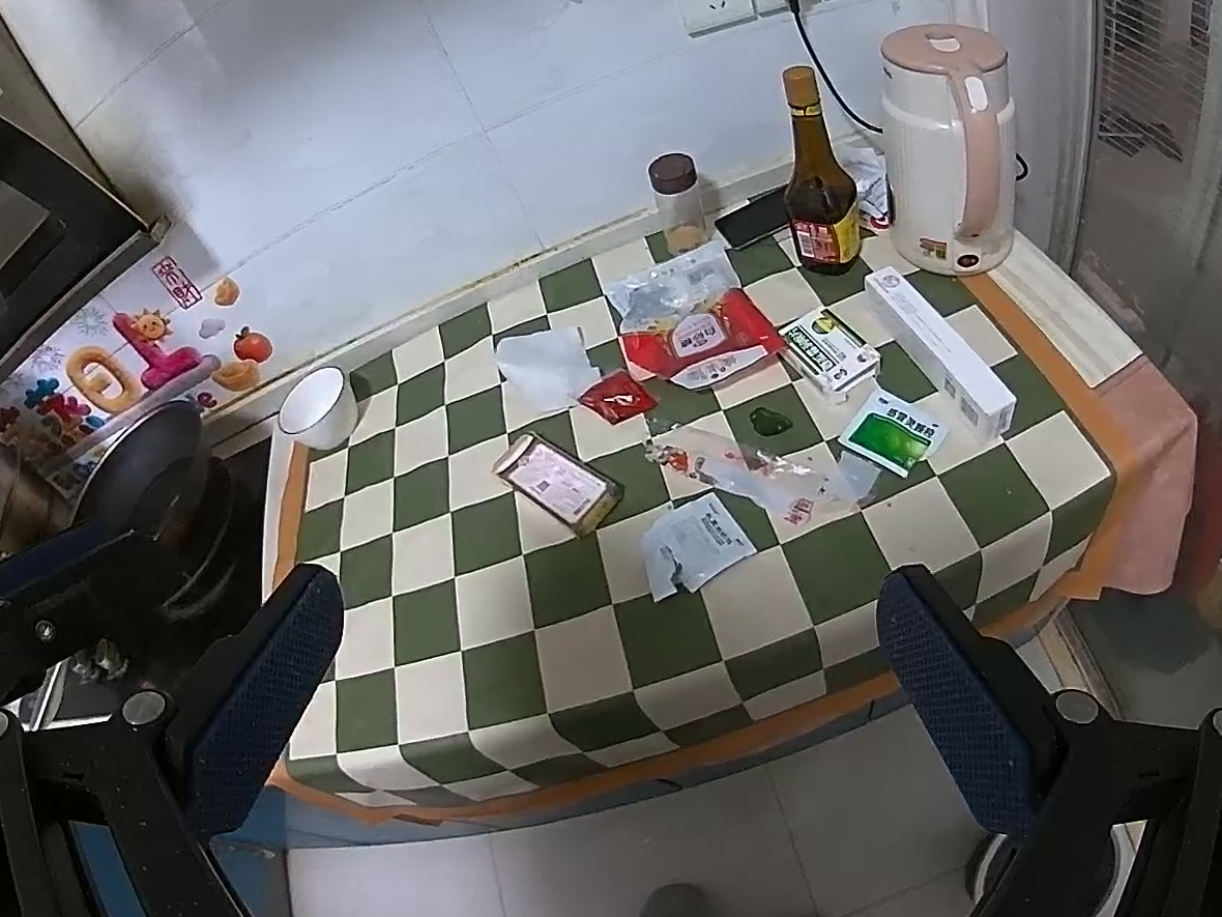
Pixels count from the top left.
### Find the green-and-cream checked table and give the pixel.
column 510, row 679

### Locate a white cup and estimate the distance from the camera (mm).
column 318, row 409, 769 mm

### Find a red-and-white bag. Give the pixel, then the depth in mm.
column 697, row 336, 652 mm

